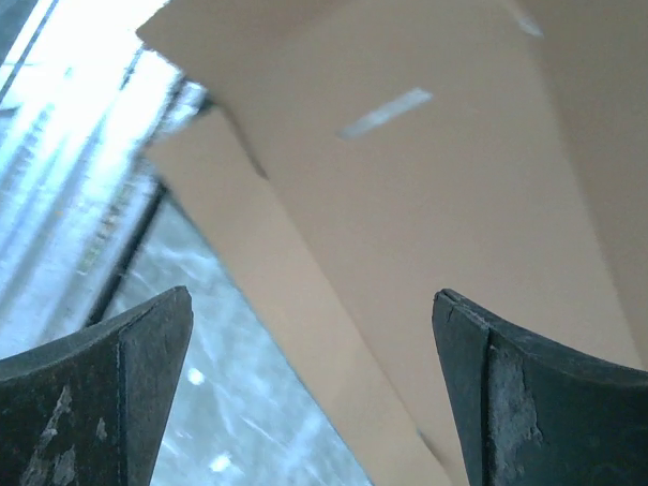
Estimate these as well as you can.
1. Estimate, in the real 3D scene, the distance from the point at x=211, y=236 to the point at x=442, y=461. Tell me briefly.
Straight line: 28.9cm.
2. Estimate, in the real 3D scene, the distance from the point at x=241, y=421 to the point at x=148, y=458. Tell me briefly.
Straight line: 21.7cm.
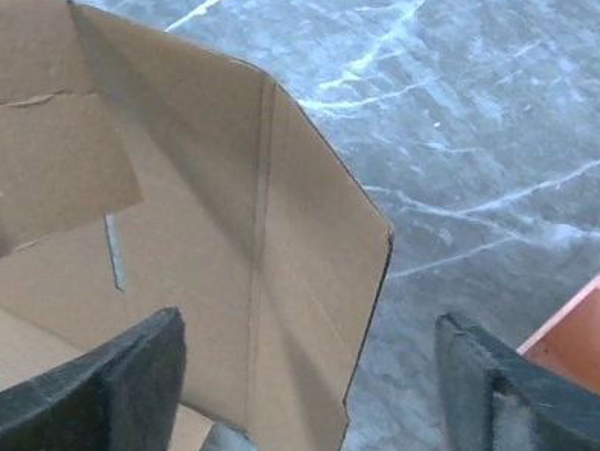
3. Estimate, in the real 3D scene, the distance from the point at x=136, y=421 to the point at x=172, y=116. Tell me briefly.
Straight line: 7.6cm.
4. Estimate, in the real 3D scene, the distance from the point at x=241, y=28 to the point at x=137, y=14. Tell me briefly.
Straight line: 6.6cm.
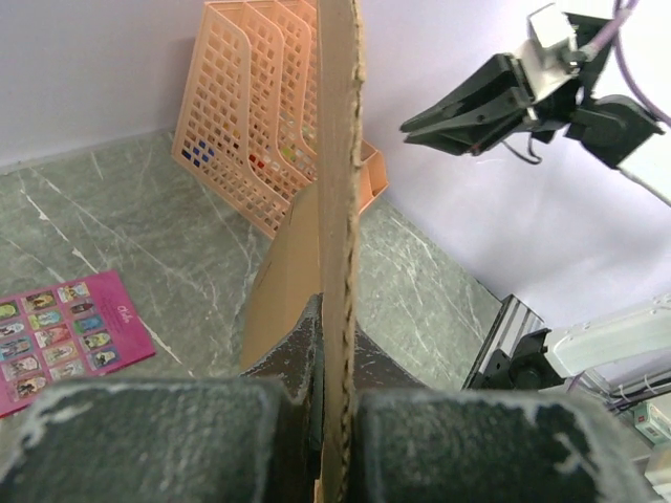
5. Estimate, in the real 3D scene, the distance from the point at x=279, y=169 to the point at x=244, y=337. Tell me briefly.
Straight line: 31.9cm.
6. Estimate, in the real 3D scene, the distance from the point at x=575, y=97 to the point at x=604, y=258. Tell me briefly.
Straight line: 47.7cm.
